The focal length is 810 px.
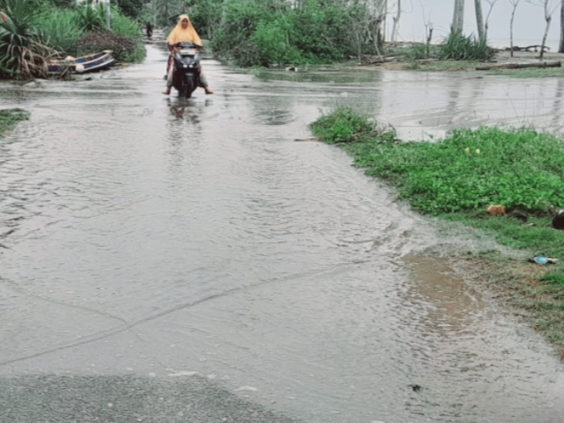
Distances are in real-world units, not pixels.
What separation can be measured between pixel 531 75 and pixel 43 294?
25.2 metres

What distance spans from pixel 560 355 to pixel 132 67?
88.4 ft

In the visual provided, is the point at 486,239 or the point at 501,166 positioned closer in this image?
the point at 486,239

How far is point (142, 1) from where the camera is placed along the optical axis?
218ft

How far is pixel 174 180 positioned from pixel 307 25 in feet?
90.8

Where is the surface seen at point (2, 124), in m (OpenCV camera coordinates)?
(-4.34, -1.35, 12.46)

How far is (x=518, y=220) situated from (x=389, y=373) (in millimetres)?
3333

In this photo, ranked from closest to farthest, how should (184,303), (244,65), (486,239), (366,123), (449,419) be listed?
(449,419) → (184,303) → (486,239) → (366,123) → (244,65)

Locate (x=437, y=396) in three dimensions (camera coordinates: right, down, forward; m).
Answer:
(0.77, 0.91, 3.97)

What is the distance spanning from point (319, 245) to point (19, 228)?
2538 mm

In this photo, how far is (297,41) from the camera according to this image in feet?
115

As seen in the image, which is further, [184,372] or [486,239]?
[486,239]

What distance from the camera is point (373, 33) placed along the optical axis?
37.2 metres

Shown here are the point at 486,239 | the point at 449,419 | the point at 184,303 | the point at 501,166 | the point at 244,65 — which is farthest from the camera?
the point at 244,65

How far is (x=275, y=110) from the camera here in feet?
52.1

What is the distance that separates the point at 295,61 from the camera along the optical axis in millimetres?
34004

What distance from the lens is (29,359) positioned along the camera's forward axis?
14.1 ft

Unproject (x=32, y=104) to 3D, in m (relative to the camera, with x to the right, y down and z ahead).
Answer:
(-4.91, -2.11, 15.85)

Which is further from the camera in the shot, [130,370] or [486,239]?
[486,239]

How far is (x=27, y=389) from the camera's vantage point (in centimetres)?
394

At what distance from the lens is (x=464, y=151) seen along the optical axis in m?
9.48

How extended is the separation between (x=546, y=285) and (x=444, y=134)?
24.2 ft

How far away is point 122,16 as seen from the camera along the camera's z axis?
48880 millimetres
